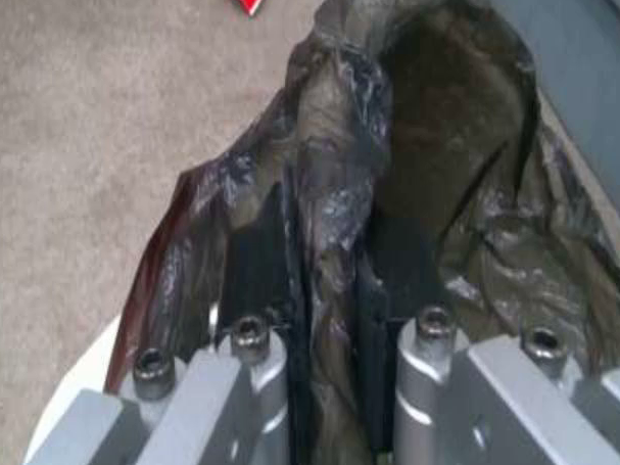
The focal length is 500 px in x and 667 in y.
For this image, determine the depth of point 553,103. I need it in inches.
around 38.1 inches

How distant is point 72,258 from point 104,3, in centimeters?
around 45.2 centimeters

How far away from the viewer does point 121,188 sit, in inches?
around 26.7 inches

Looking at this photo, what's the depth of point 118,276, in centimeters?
around 60.6 centimeters

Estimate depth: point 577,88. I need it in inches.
around 35.6 inches

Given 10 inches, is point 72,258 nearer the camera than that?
no

